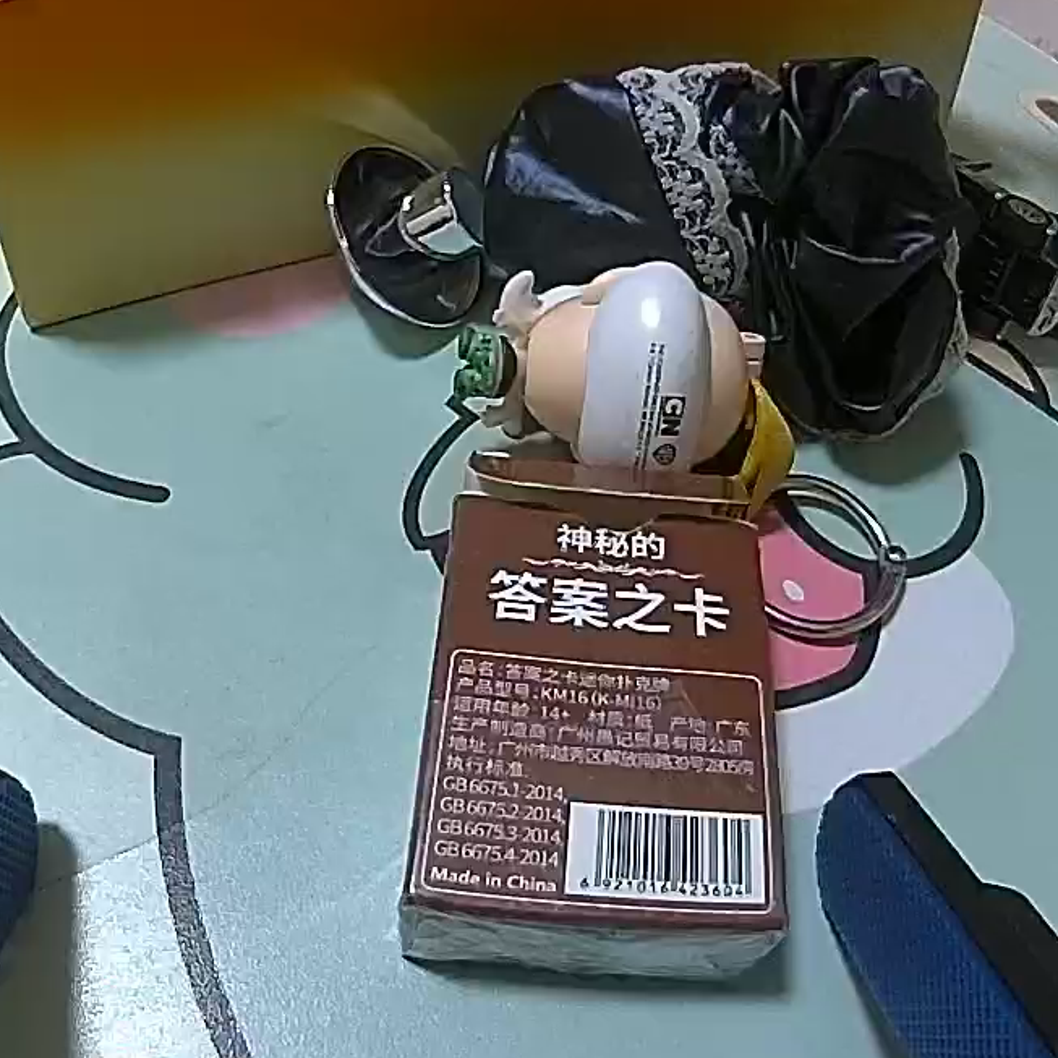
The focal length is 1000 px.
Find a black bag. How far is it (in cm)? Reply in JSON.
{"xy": [770, 232], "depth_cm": 13.8}
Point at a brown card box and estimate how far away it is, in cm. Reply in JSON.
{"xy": [600, 734], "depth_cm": 10.5}
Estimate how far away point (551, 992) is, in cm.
10.3
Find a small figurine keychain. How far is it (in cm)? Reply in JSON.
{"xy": [640, 370], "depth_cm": 12.9}
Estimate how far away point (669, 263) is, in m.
0.144
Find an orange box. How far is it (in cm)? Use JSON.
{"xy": [430, 70], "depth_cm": 17.5}
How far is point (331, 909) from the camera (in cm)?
11.0
